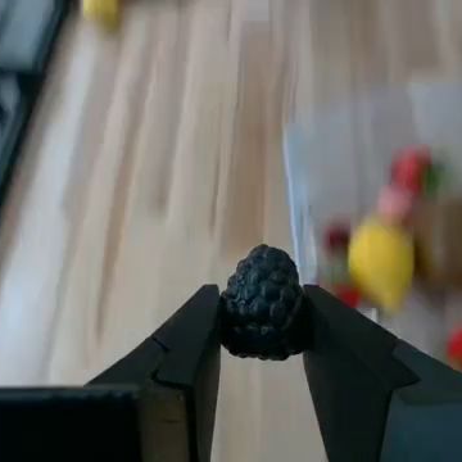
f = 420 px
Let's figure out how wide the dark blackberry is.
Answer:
Approx. 0.021m
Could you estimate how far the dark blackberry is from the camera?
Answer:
Approx. 0.093m
